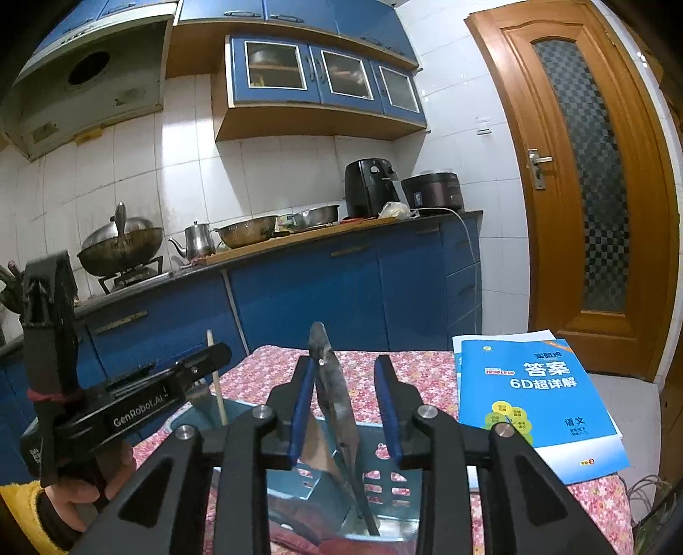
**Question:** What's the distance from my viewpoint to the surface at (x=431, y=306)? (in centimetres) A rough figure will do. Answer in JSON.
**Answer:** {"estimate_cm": 105}

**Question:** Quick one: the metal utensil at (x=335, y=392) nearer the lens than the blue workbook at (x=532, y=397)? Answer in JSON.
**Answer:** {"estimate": true}

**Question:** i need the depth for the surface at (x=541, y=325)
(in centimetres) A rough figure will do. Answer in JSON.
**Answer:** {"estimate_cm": 99}

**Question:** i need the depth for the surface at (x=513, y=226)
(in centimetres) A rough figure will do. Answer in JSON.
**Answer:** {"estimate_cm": 109}

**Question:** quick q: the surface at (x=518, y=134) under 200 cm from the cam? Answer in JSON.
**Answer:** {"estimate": true}

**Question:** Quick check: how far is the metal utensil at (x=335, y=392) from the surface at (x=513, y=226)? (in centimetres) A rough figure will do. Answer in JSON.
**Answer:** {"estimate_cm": 135}

